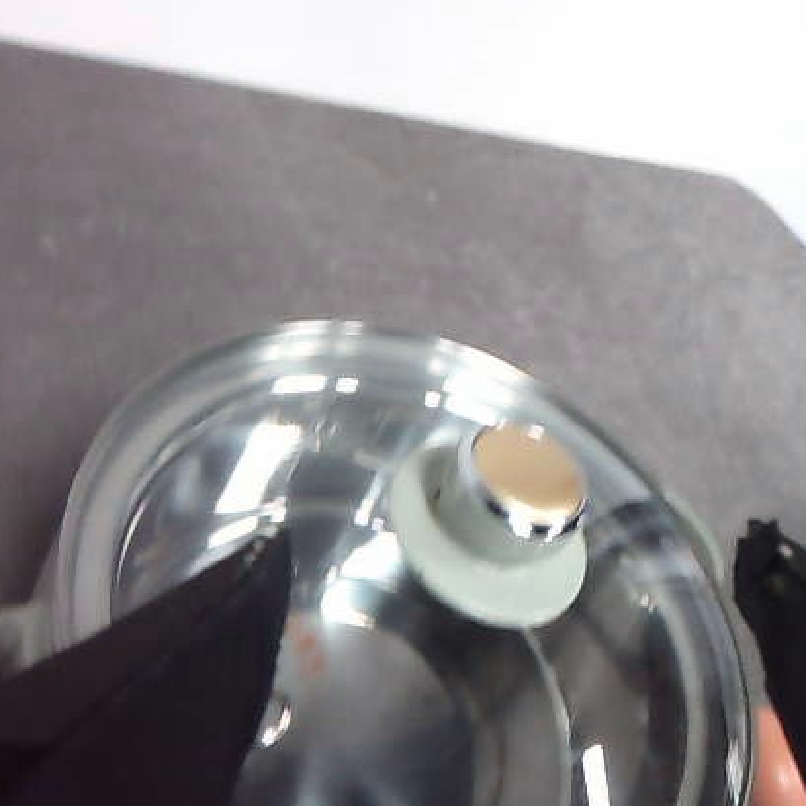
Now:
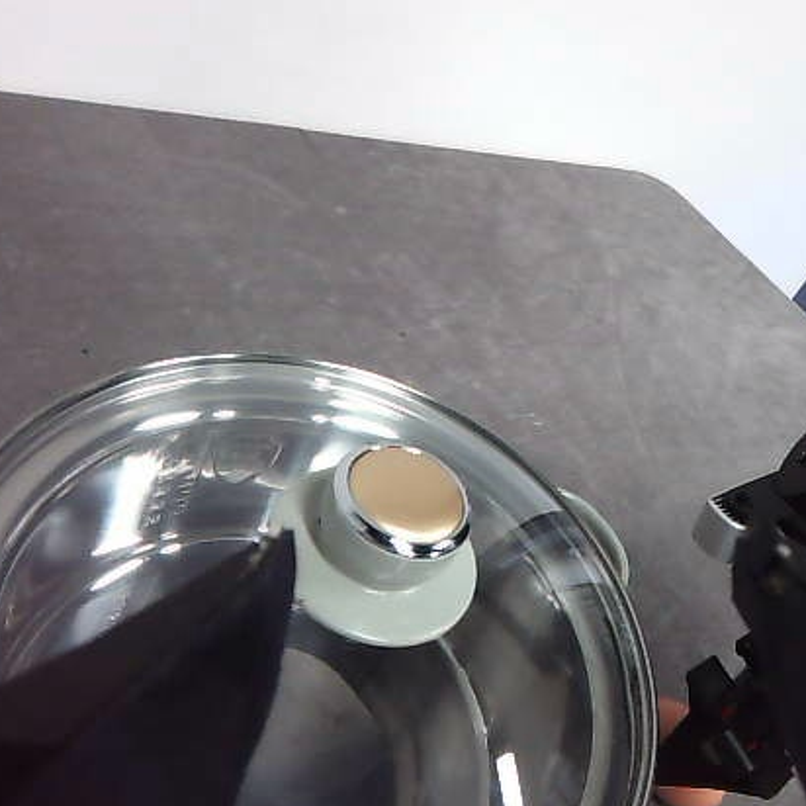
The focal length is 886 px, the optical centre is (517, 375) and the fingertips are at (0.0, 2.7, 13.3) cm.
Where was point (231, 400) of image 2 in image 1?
[354, 368]
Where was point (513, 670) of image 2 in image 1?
[600, 665]
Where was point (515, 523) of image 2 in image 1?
[612, 516]
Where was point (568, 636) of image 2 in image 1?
[660, 634]
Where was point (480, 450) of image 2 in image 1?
[583, 440]
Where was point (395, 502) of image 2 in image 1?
[519, 479]
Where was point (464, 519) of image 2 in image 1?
[582, 502]
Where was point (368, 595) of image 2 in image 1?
[477, 574]
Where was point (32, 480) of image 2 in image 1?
[156, 437]
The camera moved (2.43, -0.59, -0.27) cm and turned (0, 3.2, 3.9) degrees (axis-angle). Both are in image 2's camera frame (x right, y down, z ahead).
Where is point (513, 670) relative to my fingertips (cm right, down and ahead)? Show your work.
In image 1: (600, 665)
Lens distortion: small
Without the rotation = (600, 665) rotated by (0, -3.2, -3.9) degrees = (570, 659)
Shift in x = 570 − 513 = 57 px
Pixels from centre = 570 − 517 = 53 px
Depth = (focal length × move right − pixels from centre × move ahead) ÷ shift = (886 × 2.43 − 53 × (-0.27)) ÷ 57 = (2152.98 − (-14.31)) ÷ 57 = 2167.29 ÷ 57 = 38.0 cm
Right of the camera = (x − centre x) × depth ÷ focal length = (513 − 517) × 38.0 ÷ 886 = -0.2 cm
Down from the camera = (y − centre y) × depth ÷ focal length = (670 − 375) × 38.0 ÷ 886 = 12.7 cm
From the fingertips = (right, down, depth) − fingertips = (-0.2, 12.7, 38.0) − (0.0, 2.7, 13.3) = (-0.2, 10.0, 24.7) cm
Would closing now pinch that exact spot? no
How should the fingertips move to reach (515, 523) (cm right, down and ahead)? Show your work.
In image 1: (612, 516)
Lens distortion: small
Without the rotation = (612, 516) rotated by (0, -3.2, -3.9) degrees = (572, 510)
Shift in x = 572 − 515 = 57 px
Pixels from centre = 572 − 517 = 55 px
Depth = (focal length × move right − pixels from centre × move ahead) ÷ shift = (886 × 2.43 − 55 × (-0.27)) ÷ 57 = (2152.98 − (-14.85)) ÷ 57 = 2167.83 ÷ 57 = 38.0 cm
Right of the camera = (x − centre x) × depth ÷ focal length = (515 − 517) × 38.0 ÷ 886 = -0.1 cm
Down from the camera = (y − centre y) × depth ÷ focal length = (523 − 375) × 38.0 ÷ 886 = 6.3 cm
From the fingertips = (right, down, depth) − fingertips = (-0.1, 6.3, 38.0) − (0.0, 2.7, 13.3) = (-0.1, 3.6, 24.7) cm
Would closing now pinch that exact spot? no
